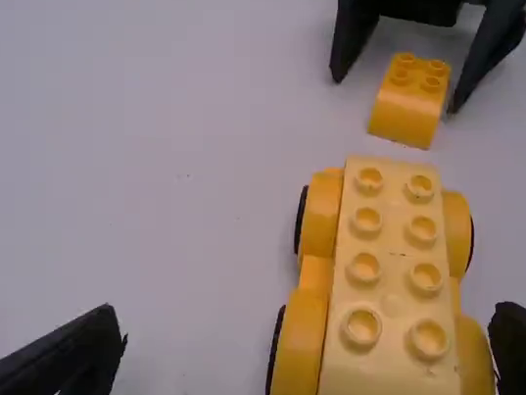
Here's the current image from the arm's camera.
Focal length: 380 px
the yellow block seen at [412, 91] left/right from fingers ... right by 5.3 cm
